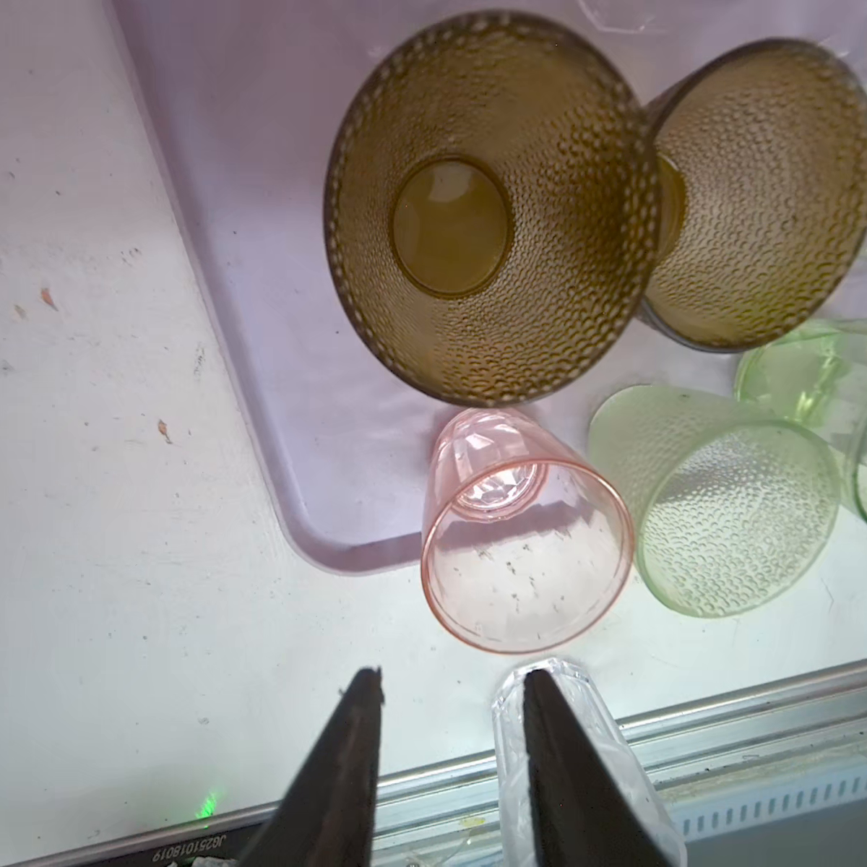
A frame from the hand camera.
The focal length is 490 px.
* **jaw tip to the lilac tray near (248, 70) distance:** 20.0 cm
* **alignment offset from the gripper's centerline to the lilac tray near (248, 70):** 6.9 cm to the left and 11.6 cm up
